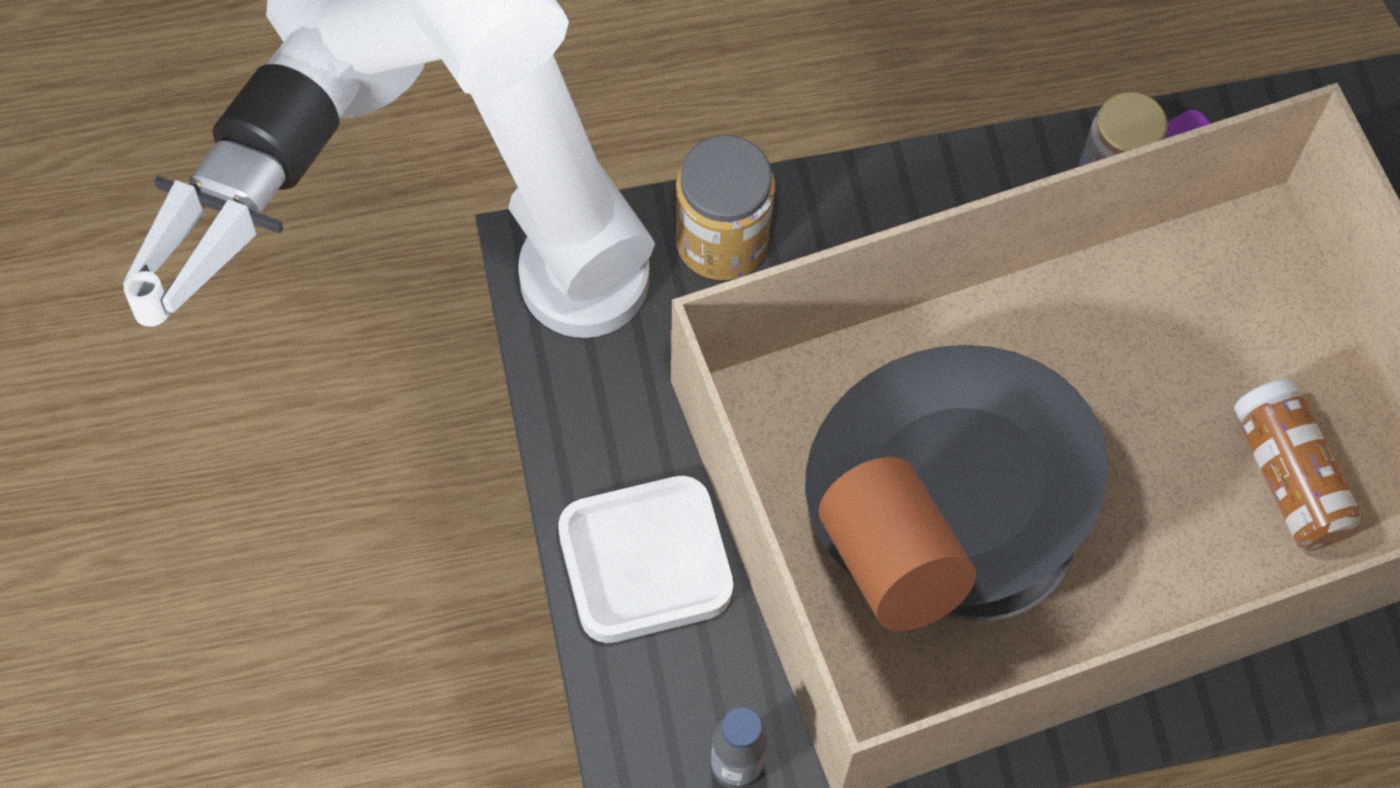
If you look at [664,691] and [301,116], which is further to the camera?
[664,691]

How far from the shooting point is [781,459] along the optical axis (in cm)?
212.3

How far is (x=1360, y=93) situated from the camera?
2.275m

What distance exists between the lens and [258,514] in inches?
107.77

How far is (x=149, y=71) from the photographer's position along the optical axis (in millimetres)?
2949

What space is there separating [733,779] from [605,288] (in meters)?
0.432

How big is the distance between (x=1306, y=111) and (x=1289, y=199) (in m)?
0.145

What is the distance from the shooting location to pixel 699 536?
2095 mm

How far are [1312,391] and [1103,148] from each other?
0.281m

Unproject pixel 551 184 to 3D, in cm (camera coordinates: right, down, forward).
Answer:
(-11.6, -16.3, 191.3)

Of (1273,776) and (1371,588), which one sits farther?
(1273,776)

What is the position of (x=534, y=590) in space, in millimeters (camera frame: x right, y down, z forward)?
(-183, 217, 2709)

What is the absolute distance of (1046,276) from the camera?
7.199ft

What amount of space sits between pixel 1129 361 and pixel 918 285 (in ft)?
0.658

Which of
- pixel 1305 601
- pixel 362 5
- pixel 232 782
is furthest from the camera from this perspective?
pixel 232 782

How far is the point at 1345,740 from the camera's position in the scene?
8.728ft

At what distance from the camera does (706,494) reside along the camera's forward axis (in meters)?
2.089

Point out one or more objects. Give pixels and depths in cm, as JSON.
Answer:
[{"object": "plate", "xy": [976, 456], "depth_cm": 205.2}, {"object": "jar", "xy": [724, 207], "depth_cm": 207.5}]
